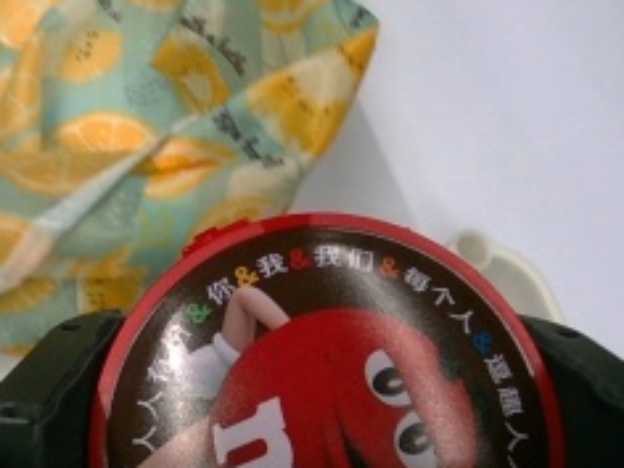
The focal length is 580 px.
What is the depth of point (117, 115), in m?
0.238
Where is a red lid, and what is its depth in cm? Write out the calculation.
Location: (326, 429)
Edge pixels: (96, 416), (556, 416)
Span in pixels = 556 − 96 = 460 px
Physical span ≈ 6.1 cm
Depth = focal length × physical span ÷ span in pixels = 580 × 6.1 ÷ 460 = 7.7 cm
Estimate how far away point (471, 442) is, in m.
0.075
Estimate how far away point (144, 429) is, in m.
0.074
